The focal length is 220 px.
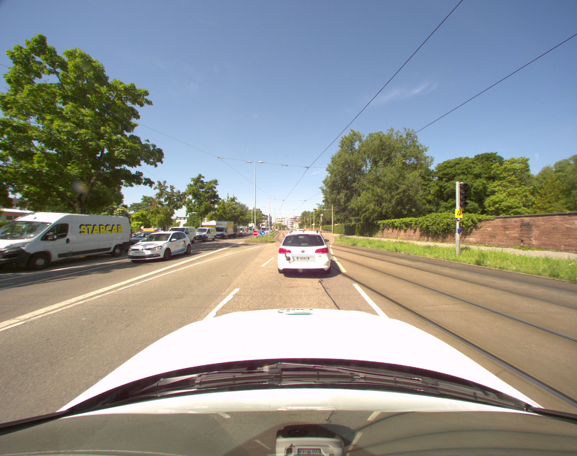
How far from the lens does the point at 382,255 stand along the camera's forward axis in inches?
448

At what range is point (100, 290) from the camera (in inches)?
211

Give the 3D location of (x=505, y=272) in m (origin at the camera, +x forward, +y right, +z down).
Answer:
(6.89, 6.79, 1.43)

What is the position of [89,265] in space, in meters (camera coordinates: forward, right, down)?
(9.83, -9.26, 1.77)

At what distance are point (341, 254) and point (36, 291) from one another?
11.6m

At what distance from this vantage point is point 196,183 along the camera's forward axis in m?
35.4

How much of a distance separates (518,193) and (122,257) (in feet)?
232

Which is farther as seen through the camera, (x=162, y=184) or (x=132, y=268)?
(x=162, y=184)

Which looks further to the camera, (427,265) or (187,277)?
(427,265)

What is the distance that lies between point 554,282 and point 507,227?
35.5ft

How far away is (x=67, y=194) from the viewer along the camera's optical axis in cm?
1433

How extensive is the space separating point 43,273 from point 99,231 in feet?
12.4

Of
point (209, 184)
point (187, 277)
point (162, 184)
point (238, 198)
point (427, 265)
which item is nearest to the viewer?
point (187, 277)

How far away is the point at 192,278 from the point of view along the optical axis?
660 cm

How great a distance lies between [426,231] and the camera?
21455 millimetres

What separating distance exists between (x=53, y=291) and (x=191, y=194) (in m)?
29.6

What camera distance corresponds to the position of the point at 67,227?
406 inches

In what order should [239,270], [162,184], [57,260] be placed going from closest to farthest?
1. [239,270]
2. [57,260]
3. [162,184]

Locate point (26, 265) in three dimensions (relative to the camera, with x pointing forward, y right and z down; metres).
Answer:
(8.73, -10.76, 1.56)

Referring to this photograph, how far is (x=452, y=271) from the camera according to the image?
7.09 meters

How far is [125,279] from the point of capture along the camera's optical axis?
6.53 meters

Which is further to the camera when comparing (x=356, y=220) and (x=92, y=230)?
(x=356, y=220)

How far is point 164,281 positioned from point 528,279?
10.2 m
